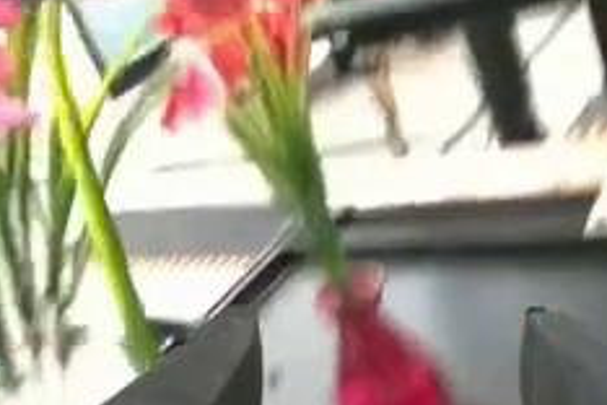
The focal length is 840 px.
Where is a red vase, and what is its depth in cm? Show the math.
Position in the image: (390, 382)
Opposite edges: (335, 384), (419, 343)
Apparent size = √((419 - 335)² + (384 - 343)²) = 93 px
Actual size ≈ 5.3 cm
Distance from the camera = focal length × actual size / apparent size = 840 × 5.3 / 93 = 47.9 cm
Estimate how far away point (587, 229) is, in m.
0.60
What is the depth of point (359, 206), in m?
0.79
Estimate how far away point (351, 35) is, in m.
1.01
